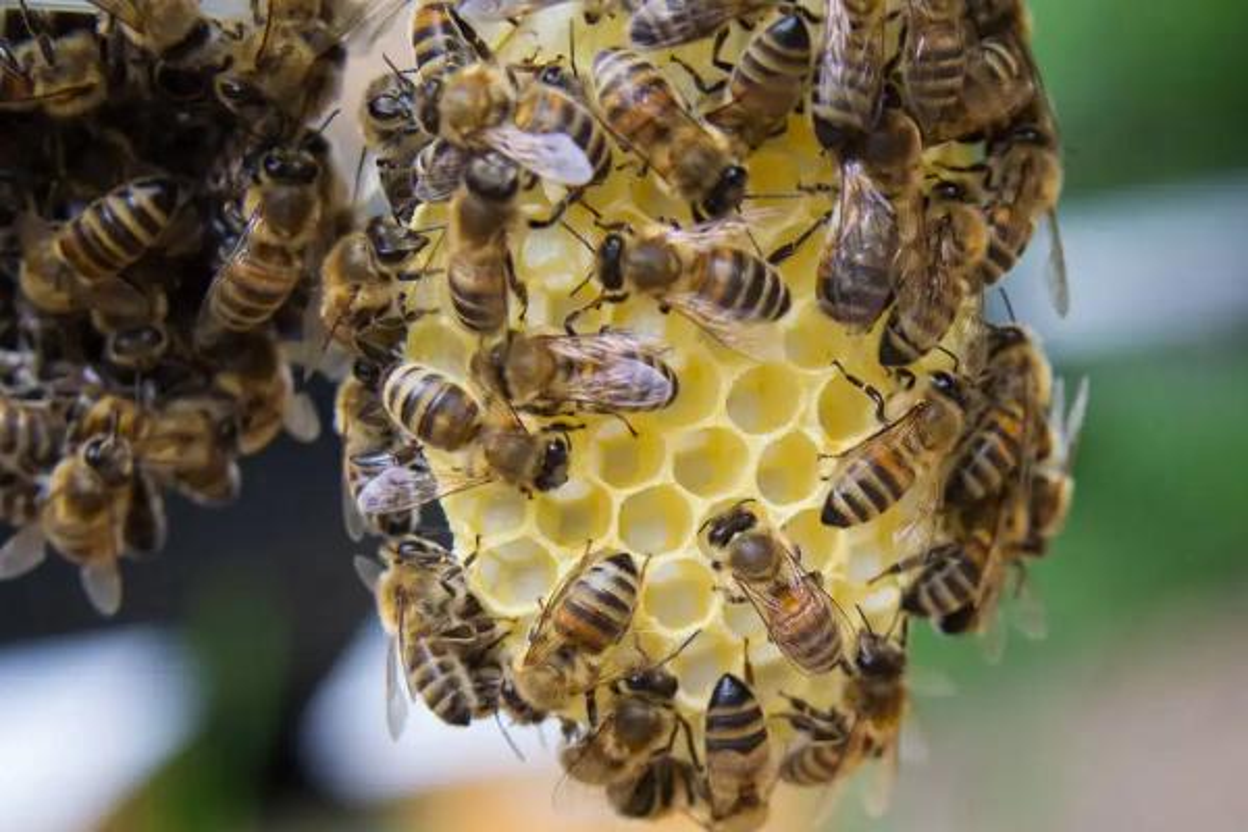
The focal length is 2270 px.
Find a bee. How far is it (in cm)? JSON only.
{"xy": [874, 225], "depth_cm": 13.5}
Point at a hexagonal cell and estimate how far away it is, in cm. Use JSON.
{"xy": [516, 575], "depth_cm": 14.9}
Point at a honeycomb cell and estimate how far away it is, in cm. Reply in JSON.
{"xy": [656, 521], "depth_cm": 14.9}
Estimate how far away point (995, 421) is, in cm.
14.9
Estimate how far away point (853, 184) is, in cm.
13.5
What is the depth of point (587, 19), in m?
0.140
